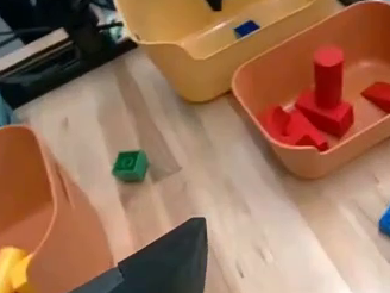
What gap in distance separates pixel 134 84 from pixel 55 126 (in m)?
0.134

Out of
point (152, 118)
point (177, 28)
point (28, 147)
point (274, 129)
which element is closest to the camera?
point (274, 129)

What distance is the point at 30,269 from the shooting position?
1.068 ft

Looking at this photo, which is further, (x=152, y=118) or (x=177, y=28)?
(x=177, y=28)

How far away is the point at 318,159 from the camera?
1.156 ft

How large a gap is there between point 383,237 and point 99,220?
311 millimetres

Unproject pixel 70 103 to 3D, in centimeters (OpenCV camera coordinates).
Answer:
(-18.8, -6.4, 64.5)

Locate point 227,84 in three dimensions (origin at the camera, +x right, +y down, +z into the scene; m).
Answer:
(0.045, -0.081, 0.512)

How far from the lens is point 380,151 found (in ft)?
1.270

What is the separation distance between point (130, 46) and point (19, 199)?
0.313m

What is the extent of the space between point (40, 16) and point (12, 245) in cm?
33.3

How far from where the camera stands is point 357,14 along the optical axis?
430 millimetres

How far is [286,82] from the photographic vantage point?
0.457 m

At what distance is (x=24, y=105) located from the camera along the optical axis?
68.7 cm

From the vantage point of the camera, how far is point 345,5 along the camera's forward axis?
0.556 meters

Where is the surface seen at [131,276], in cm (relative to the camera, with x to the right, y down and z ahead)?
(-1.1, 2.4, 7.3)

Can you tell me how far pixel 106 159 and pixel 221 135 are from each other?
0.525 ft

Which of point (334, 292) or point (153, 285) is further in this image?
point (334, 292)

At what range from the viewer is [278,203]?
0.398m

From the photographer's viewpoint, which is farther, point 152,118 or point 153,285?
point 152,118

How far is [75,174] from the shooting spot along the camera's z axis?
540 millimetres

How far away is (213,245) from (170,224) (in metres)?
0.060

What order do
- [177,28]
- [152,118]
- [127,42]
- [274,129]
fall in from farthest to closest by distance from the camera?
[127,42] > [177,28] > [152,118] > [274,129]
